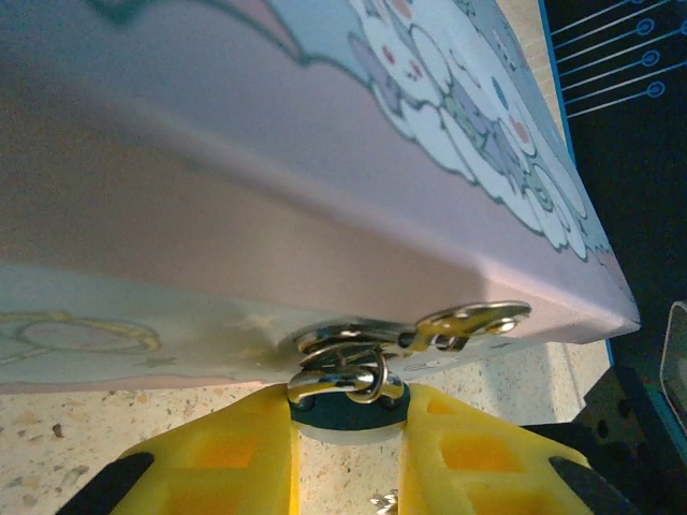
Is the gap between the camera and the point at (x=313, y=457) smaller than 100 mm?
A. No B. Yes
A
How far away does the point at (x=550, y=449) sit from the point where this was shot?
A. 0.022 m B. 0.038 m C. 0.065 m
C
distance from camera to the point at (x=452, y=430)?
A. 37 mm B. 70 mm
B
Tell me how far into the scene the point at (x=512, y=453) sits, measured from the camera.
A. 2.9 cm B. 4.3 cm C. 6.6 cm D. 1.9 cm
C
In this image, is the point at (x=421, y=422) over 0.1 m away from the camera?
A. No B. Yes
A
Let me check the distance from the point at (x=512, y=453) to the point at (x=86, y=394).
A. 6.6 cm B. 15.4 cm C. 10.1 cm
C
